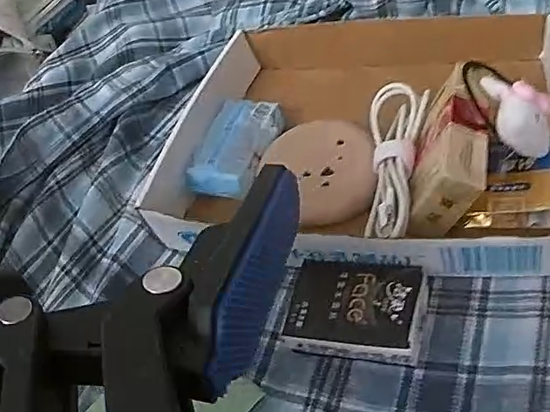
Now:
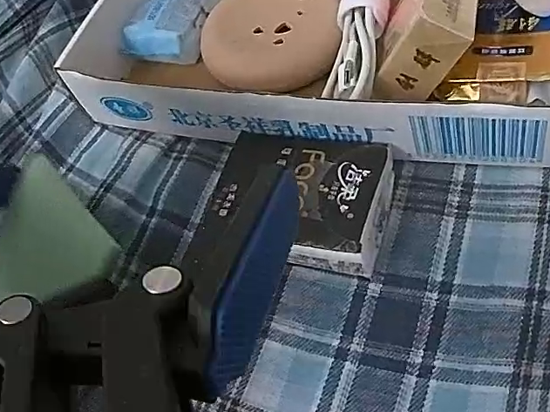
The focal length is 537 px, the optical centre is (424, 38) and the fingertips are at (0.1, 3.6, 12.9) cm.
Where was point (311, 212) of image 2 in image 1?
[369, 320]
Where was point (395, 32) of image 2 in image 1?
[422, 176]
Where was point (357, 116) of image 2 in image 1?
[398, 248]
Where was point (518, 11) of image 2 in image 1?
[517, 155]
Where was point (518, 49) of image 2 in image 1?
[518, 185]
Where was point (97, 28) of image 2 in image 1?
[165, 171]
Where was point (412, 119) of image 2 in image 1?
[441, 249]
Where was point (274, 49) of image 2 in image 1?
[321, 190]
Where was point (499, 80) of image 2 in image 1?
[505, 211]
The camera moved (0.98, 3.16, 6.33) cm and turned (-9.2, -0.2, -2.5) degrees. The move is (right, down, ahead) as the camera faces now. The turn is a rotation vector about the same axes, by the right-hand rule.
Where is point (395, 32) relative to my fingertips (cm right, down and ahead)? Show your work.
Same point in image 1: (422, 176)
Lens distortion: too large to triangulate
Depth by eye ≈ 21.3 cm
Right of the camera = (x - centre x) * depth / focal length = (395 - 424) * 21.3 / 537 = -1.2 cm
Down from the camera = (y - centre y) * depth / focal length = (32 - 38) * 21.3 / 537 = -0.2 cm
Offset = (right, down, depth) - fingertips = (-1.2, -0.2, 21.3) - (0.1, 3.6, 12.9) = (-1.3, -3.8, 8.4) cm
If I closed now, would that point be between the fingertips? no
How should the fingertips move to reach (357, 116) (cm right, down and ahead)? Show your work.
Same point in image 1: (398, 248)
Lens distortion: noticeable, but triangulation still works here
Without the rotation = (398, 248) rotated by (9.2, 0.2, 2.5) degrees = (394, 152)
Disparity in x = 394 - 357 = 37 px
Pixels from centre = 394 - 424 = -30 px
Depth = (focal length * move right - pixels from centre * move ahead) / disparity = (537 * 0.98 - (-30) * 6.33) / 37 = (526.26 - (-189.9)) / 37 = 716.16 / 37 = 19.4 cm
Right of the camera = (x - centre x) * depth / focal length = (357 - 424) * 19.4 / 537 = -2.4 cm
Down from the camera = (y - centre y) * depth / focal length = (116 - 38) * 19.4 / 537 = 2.8 cm
Offset = (right, down, depth) - fingertips = (-2.4, 2.8, 19.4) - (0.1, 3.6, 12.9) = (-2.5, -0.8, 6.5) cm
If I closed now, would that point be between the fingertips? no
